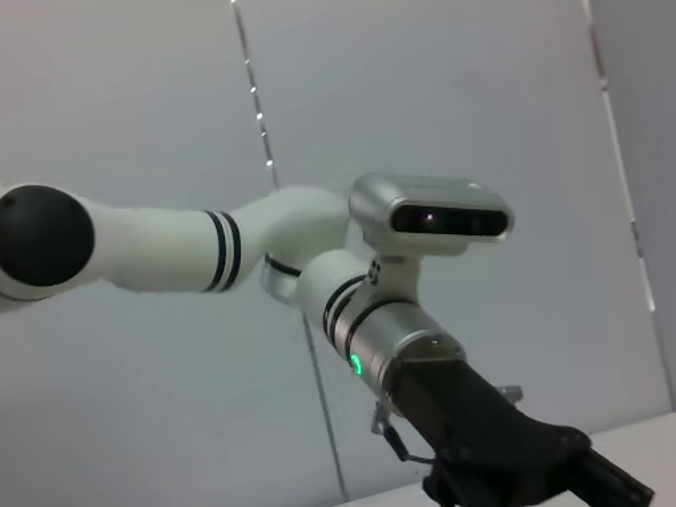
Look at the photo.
With point [111, 220] as zero, what's the depth of point [618, 286] (mm)? Leave out the unit.
494
What's the distance to point [514, 95] from the camera position (mm)? Leave out the unit.
954
Measure how far point [48, 454] and point [656, 40] are from each other. Use mm. Leave out the unit.
784
